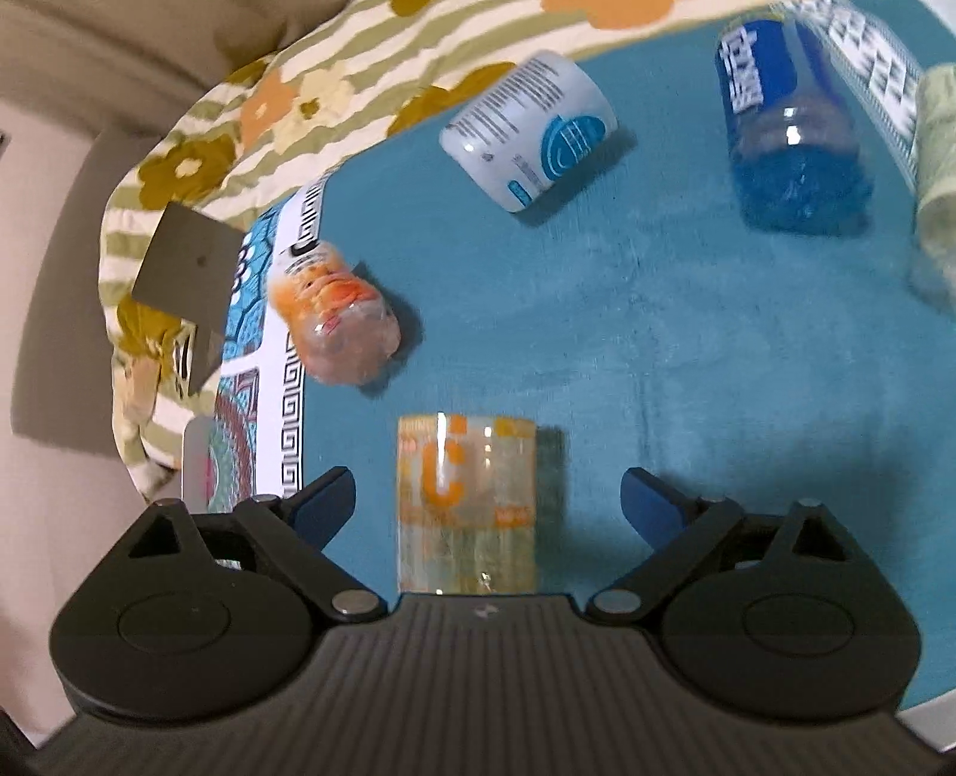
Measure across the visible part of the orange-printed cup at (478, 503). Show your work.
Actual span ≈ 5.3 cm
Endpoints: (397, 504), (535, 503)
Apparent span = sqrt((535 - 397)^2 + (504 - 503)^2) = 138 px
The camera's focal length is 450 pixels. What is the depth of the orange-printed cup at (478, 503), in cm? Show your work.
Depth = focal length * actual span / apparent span = 450 * 5.3 / 138 = 17.3 cm
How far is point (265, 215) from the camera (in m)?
0.396
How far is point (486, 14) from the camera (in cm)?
56.6
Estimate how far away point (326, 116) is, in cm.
75.3
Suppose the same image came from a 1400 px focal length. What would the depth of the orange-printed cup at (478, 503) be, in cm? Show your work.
Depth = focal length * actual span / apparent span = 1400 * 5.3 / 138 = 53.8 cm
